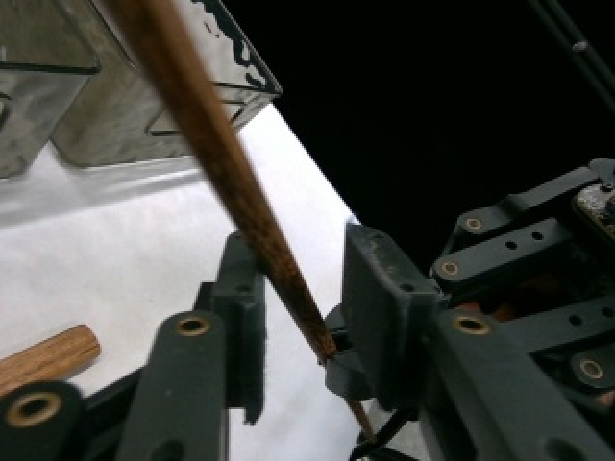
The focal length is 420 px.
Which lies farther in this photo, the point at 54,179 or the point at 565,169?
the point at 565,169

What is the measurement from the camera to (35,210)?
19.5 centimetres

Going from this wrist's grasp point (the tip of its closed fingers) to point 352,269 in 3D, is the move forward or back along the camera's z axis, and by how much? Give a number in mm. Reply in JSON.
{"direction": "back", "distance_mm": 19}

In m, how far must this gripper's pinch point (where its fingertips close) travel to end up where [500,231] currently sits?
0.08

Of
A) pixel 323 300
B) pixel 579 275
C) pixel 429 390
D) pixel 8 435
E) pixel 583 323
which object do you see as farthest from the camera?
pixel 323 300

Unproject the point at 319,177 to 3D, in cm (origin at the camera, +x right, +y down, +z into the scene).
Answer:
(1.3, -6.1, 48.3)

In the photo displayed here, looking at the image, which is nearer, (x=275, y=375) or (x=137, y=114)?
(x=137, y=114)

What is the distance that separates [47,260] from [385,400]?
175 millimetres

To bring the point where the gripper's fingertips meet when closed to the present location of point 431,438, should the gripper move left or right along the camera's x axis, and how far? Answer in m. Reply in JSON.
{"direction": "right", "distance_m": 0.022}

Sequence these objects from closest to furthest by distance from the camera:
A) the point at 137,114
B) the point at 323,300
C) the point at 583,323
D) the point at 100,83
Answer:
the point at 583,323, the point at 100,83, the point at 137,114, the point at 323,300

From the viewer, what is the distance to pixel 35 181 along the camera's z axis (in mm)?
203

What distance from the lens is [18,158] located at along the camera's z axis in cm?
18.2

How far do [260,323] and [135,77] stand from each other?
16.1 cm

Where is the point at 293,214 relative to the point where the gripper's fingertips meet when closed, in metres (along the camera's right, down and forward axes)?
(-0.014, -0.023, 0.278)

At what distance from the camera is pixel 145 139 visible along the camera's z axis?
244 mm

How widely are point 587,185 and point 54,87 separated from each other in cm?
20.4

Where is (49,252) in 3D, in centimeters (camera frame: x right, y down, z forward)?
(-12.4, 1.1, 18.9)

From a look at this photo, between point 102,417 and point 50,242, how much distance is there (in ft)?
0.54

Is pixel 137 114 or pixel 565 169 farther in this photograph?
pixel 565 169

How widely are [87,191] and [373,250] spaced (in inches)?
7.70

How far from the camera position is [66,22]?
171 mm

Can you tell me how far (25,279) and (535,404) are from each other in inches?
7.67

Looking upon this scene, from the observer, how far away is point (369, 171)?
3.807 feet

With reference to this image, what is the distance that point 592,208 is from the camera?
14.9 cm

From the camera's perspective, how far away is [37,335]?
166 mm

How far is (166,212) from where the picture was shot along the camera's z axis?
0.27 metres

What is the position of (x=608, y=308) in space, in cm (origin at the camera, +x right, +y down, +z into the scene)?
(8.7, 2.3, 12.9)
